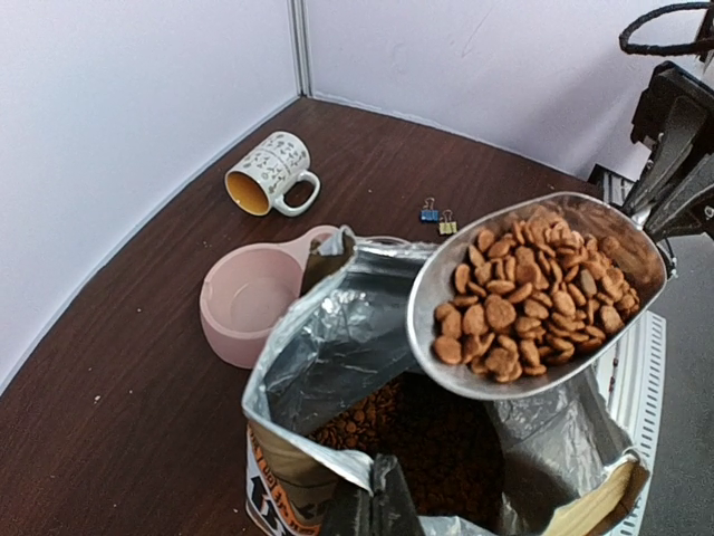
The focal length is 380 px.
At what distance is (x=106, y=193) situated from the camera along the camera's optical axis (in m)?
0.501

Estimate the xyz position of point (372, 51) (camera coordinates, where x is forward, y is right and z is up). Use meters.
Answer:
(0.723, 0.012, 0.501)

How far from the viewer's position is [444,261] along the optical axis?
0.365 ft

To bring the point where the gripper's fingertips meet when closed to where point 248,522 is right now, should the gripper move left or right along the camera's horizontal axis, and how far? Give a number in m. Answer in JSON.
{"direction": "left", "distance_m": 0.121}

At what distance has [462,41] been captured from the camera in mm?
617

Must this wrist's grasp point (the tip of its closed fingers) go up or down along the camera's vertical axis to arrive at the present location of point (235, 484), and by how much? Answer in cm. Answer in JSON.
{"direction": "down", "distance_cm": 16.0}

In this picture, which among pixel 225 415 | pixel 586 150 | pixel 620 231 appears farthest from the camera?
pixel 586 150

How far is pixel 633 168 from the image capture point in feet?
2.036

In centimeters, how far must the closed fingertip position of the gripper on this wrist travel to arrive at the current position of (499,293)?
6.3

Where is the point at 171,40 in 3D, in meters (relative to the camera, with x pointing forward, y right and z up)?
(0.484, -0.328, 0.401)

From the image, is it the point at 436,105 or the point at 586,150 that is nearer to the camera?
the point at 586,150

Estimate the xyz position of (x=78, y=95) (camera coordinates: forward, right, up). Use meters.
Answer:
(0.387, -0.417, 0.267)

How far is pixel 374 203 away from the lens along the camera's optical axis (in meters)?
0.584

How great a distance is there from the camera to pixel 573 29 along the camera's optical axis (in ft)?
1.608

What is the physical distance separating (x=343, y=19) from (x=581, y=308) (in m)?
0.835

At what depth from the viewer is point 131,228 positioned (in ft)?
1.858

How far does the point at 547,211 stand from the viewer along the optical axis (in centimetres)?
12.7

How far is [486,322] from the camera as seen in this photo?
100 mm

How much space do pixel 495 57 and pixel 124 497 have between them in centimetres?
90.3

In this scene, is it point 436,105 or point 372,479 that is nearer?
point 372,479

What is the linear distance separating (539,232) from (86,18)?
613 mm

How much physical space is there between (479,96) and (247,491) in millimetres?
780

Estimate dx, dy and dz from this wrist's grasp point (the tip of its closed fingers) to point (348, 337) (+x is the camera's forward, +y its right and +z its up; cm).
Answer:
(7.2, -0.9, 2.7)

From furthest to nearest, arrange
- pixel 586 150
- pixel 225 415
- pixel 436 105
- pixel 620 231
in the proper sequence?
1. pixel 436 105
2. pixel 586 150
3. pixel 225 415
4. pixel 620 231

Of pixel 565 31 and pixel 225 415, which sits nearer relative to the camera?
pixel 225 415

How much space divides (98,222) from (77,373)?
0.249 metres

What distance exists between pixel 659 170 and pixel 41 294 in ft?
2.354
